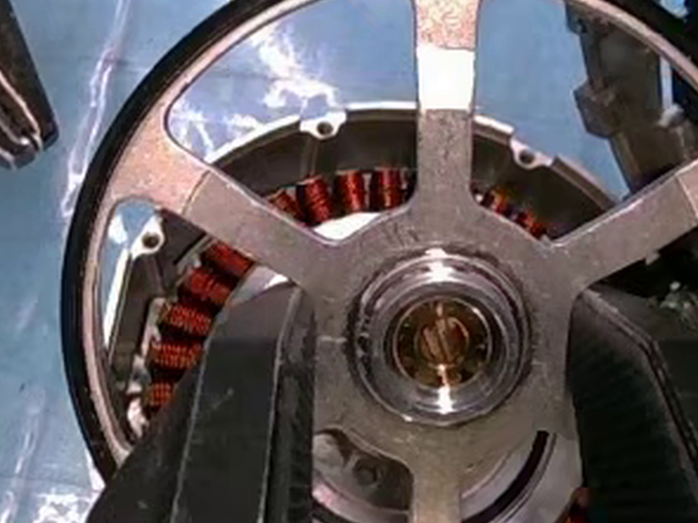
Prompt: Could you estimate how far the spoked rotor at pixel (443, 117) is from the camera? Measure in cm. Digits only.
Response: 9.3

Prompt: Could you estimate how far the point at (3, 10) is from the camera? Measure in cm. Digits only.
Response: 11.4

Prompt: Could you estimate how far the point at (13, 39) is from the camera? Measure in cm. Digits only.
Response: 11.4

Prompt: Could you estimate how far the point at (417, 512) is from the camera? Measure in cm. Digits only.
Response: 10.1

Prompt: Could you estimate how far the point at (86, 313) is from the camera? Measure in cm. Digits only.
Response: 9.6

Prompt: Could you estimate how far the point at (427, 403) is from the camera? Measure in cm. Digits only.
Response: 9.6

